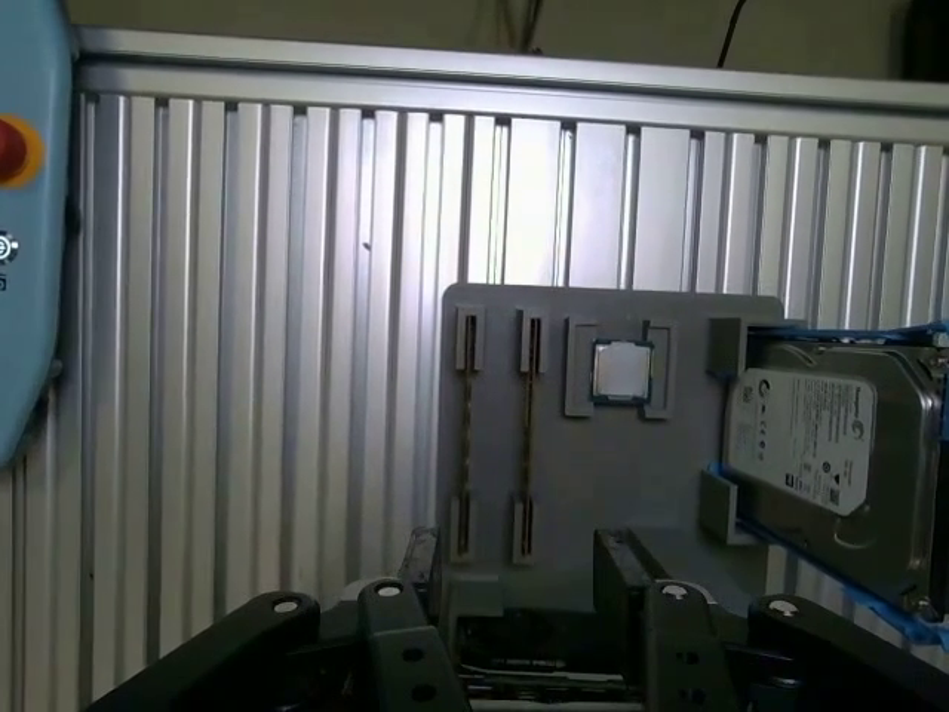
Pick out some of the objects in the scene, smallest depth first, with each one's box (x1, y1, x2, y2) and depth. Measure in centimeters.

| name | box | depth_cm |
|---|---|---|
| silver hard disk drive | [724, 340, 949, 620] | 25.3 |
| silver CPU chip | [592, 341, 652, 403] | 33.6 |

